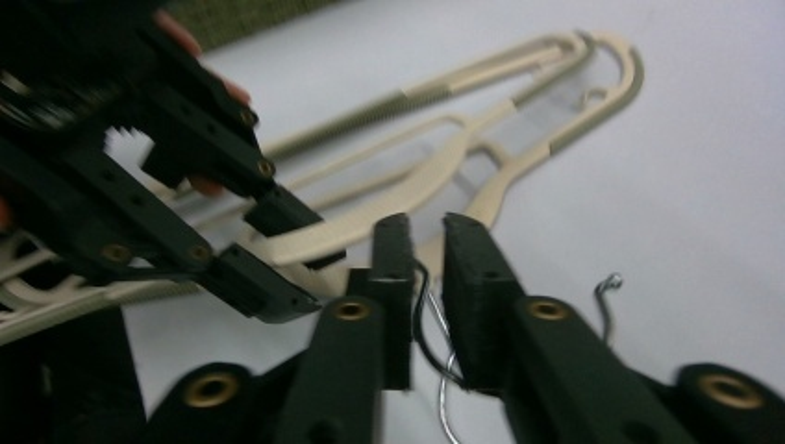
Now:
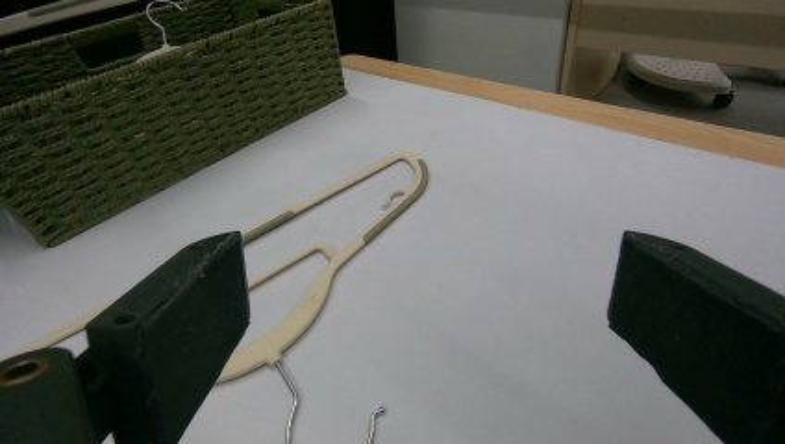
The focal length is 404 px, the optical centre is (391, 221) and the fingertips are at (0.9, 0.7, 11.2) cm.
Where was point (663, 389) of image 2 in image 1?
out of view
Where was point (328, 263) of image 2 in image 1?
[498, 171]
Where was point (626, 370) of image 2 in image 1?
out of view
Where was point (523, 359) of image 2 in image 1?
out of view
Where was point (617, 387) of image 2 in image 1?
out of view
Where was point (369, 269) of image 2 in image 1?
[555, 191]
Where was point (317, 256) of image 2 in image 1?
[480, 157]
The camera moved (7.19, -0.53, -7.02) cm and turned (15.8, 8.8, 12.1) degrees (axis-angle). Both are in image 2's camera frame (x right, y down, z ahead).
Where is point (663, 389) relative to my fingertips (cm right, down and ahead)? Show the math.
Match in image 1: out of view, so can't triangulate
Estimated depth ≈ 20.4 cm
Right of the camera ≈ 13.9 cm
Down from the camera ≈ 8.6 cm
Offset = (right, down, depth) - fingertips = (13.9, 8.6, 20.4) - (0.9, 0.7, 11.2) = (13.0, 7.9, 9.2) cm
Would the fingertips close on that exact spot? no
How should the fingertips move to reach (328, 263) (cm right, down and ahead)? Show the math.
Match in image 1: (498, 171)
Lens distortion: small
Corrected for the turn = (498, 171) rotated by (-15.8, -8.8, -12.1) degrees = (433, 268)
Parallax in x = 433 - 328 = 105 px
Pixels from centre = 433 - 391 = 42 px
Depth = (focal length · move right - pixels from centre · move ahead) / parallax = (404 · 7.19 - 42 · (-7.02)) / 105 = (2904.76 - (-294.84)) / 105 = 3199.6 / 105 = 30.5 cm
Right of the camera = (x - centre x) · depth / focal length = (328 - 391) · 30.5 / 404 = -4.8 cm
Down from the camera = (y - centre y) · depth / focal length = (263 - 221) · 30.5 / 404 = 3.2 cm
Offset = (right, down, depth) - fingertips = (-4.8, 3.2, 30.5) - (0.9, 0.7, 11.2) = (-5.7, 2.5, 19.3) cm
Would the fingertips close on that exact spot? no
